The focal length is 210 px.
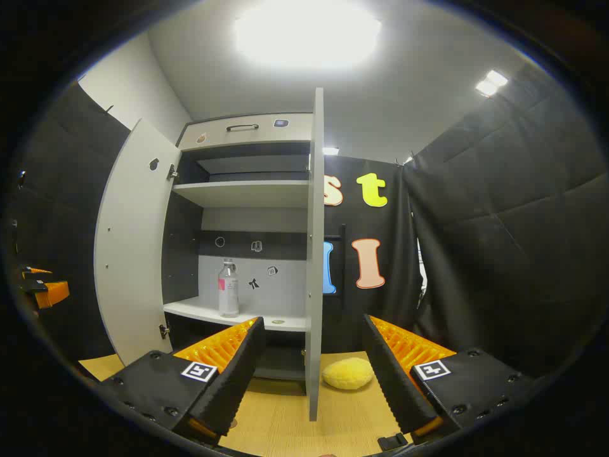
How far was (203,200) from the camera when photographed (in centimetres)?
41.6

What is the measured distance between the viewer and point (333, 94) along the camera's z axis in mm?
805

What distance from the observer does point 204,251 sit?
1.423 ft

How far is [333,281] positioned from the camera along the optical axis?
565 millimetres

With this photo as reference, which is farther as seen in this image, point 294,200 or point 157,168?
point 294,200

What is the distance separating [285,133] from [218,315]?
16.86 inches

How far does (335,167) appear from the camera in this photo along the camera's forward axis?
0.71 metres

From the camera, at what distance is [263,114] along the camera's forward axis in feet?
1.33

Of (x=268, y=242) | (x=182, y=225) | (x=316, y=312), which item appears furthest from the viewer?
(x=268, y=242)

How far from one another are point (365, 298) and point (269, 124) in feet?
1.94

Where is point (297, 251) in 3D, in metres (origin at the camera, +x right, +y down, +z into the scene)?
(-0.015, 0.060, 0.457)

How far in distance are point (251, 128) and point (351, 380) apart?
0.65m

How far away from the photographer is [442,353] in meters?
0.07

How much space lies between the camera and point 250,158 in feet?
1.45

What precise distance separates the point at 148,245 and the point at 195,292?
18.7cm

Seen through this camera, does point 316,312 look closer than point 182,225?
Yes

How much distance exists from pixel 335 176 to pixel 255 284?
0.50 metres

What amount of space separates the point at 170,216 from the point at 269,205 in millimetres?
227

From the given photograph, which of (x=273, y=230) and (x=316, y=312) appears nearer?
(x=316, y=312)

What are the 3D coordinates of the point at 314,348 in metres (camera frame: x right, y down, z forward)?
(0.009, 0.134, 0.167)

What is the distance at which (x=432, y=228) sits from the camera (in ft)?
1.82

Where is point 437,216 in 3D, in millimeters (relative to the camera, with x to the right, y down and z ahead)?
(409, -46, 527)

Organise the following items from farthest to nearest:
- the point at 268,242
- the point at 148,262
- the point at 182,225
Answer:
the point at 268,242
the point at 182,225
the point at 148,262
